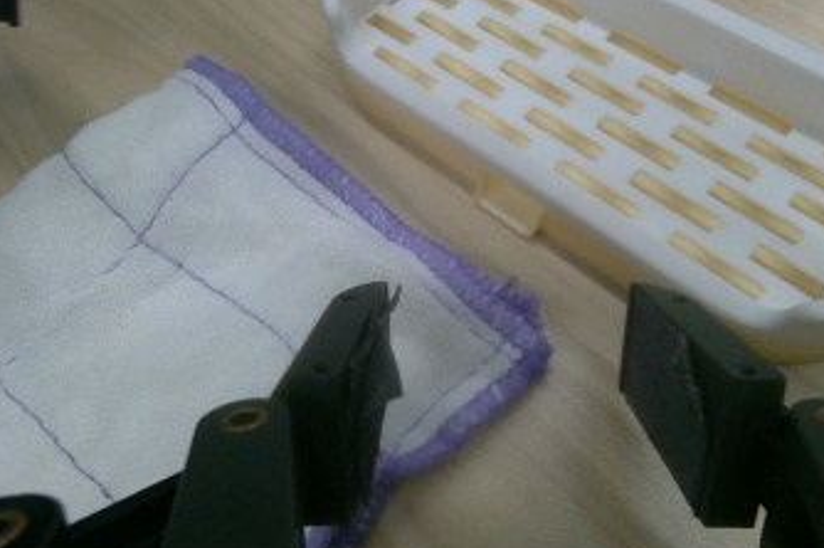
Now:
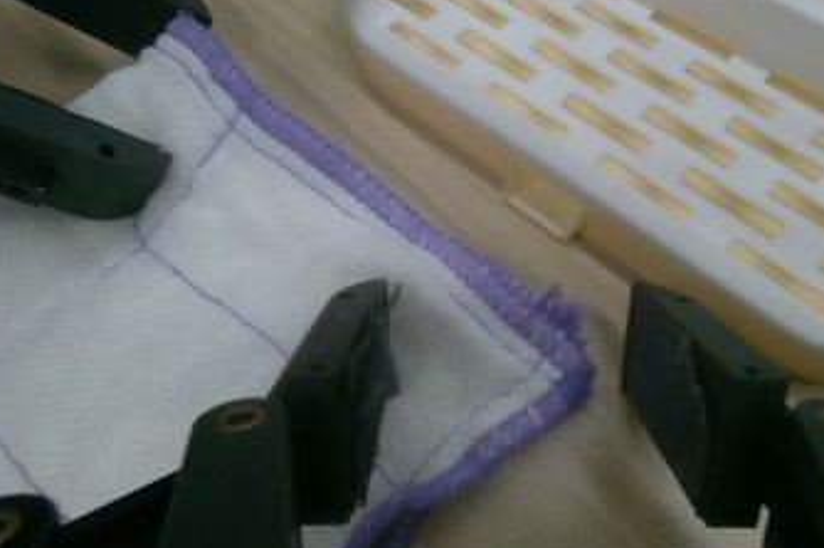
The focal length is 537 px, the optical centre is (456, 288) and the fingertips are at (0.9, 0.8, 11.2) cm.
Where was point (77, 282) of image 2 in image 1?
[96, 276]
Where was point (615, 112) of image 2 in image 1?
[573, 123]
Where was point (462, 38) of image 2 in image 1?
[438, 60]
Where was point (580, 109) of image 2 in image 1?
[543, 122]
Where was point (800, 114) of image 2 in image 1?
[738, 122]
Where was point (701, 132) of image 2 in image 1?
[649, 139]
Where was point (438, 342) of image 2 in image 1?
[413, 328]
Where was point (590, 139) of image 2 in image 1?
[550, 148]
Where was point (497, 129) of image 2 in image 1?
[467, 141]
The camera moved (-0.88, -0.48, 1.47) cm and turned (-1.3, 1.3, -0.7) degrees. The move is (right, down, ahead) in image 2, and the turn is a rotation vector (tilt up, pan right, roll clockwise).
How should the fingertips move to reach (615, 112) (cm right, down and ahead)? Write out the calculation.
Match in image 1: (573, 123)
Lens distortion: small
Without the rotation = (573, 123) rotated by (1.3, -1.3, 0.7) degrees = (563, 112)
Parallax in x = 563 - 615 = -52 px
Pixels from centre = 563 - 456 = 107 px
Depth = (focal length * move right - pixels from centre * move ahead) / parallax = (537 * (-0.88) - 107 * 1.47) / (-52) = (-472.56 - 157.29) / (-52) = -629.85 / (-52) = 12.1 cm
Right of the camera = (x - centre x) * depth / focal length = (615 - 456) * 12.1 / 537 = 3.6 cm
Down from the camera = (y - centre y) * depth / focal length = (112 - 288) * 12.1 / 537 = -4.0 cm
From the fingertips = (right, down, depth) - fingertips = (3.6, -4.0, 12.1) - (0.9, 0.8, 11.2) = (2.7, -4.8, 0.9) cm
Would the fingertips close on that exact spot? no
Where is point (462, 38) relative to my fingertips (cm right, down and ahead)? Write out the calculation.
Match in image 1: (438, 60)
Lens distortion: small
Without the rotation = (438, 60) rotated by (1.3, -1.3, 0.7) degrees = (428, 45)
Parallax in x = 428 - 462 = -34 px
Pixels from centre = 428 - 456 = -28 px
Depth = (focal length * move right - pixels from centre * move ahead) / parallax = (537 * (-0.88) - (-28) * 1.47) / (-34) = (-472.56 - (-41.16)) / (-34) = -431.4 / (-34) = 12.7 cm
Right of the camera = (x - centre x) * depth / focal length = (462 - 456) * 12.7 / 537 = 0.1 cm
Down from the camera = (y - centre y) * depth / focal length = (38 - 288) * 12.7 / 537 = -5.9 cm
From the fingertips = (right, down, depth) - fingertips = (0.1, -5.9, 12.7) - (0.9, 0.8, 11.2) = (-0.8, -6.7, 1.5) cm
Would the fingertips close on that exact spot? no
